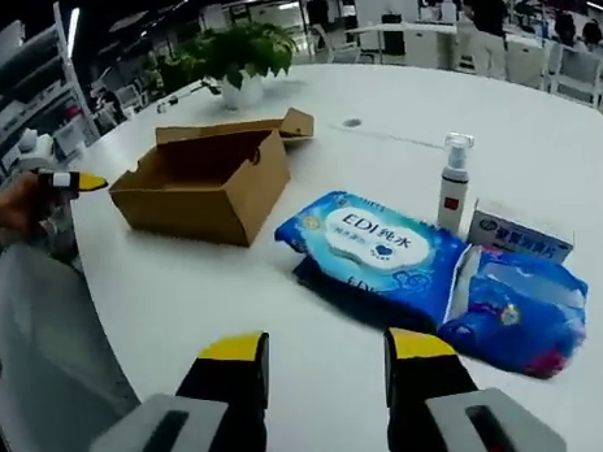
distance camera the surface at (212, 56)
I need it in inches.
About 25.5 inches

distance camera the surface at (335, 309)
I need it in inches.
About 10.2 inches

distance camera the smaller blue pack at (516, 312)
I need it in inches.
About 5.9 inches

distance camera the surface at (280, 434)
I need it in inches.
About 7.1 inches

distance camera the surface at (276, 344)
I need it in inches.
About 9.7 inches

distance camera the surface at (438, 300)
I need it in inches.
About 7.8 inches

